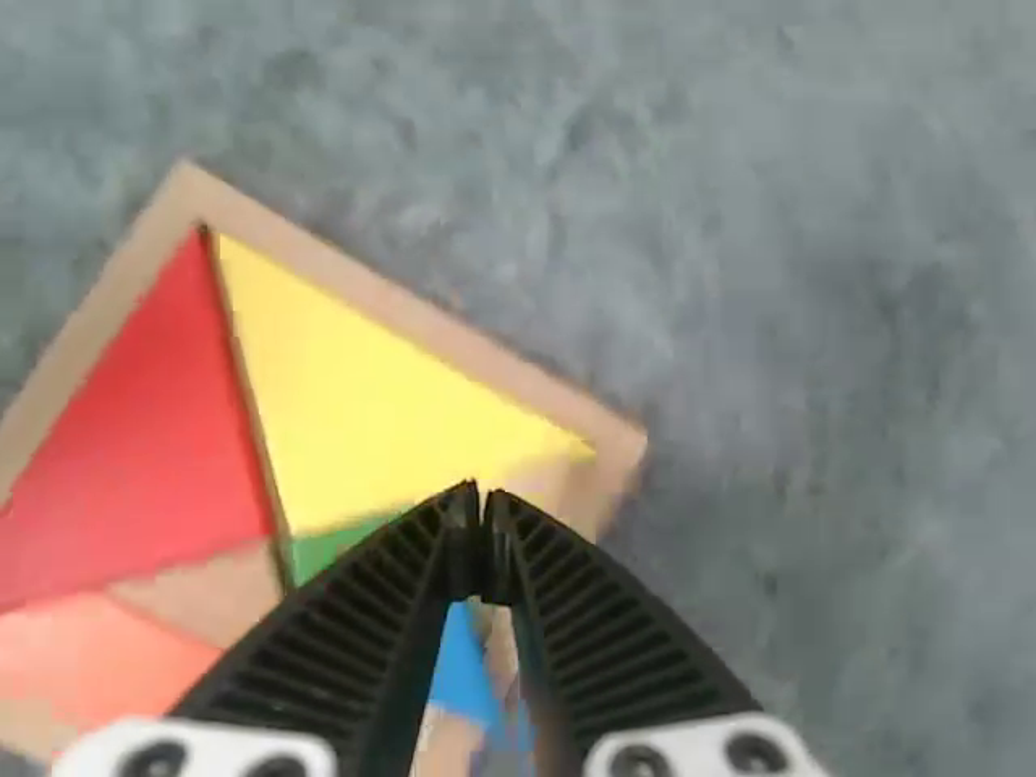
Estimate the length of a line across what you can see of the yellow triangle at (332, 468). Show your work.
Physical size ~ 4.9 cm
Edges: (292, 538), (407, 339)
Size in pixels = sqrt((407 - 292)**2 + (538 - 339)**2) = 230 px
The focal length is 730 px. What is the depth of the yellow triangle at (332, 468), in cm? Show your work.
Distance = focal length * physical size / size in pixels = 730 * 4.9 / 230 = 15.6 cm
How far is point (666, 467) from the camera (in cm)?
17.8
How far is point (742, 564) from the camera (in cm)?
17.8
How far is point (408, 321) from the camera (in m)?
0.165
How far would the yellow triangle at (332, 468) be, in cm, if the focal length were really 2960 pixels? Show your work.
Distance = focal length * physical size / size in pixels = 2960 * 4.9 / 230 = 63.1 cm
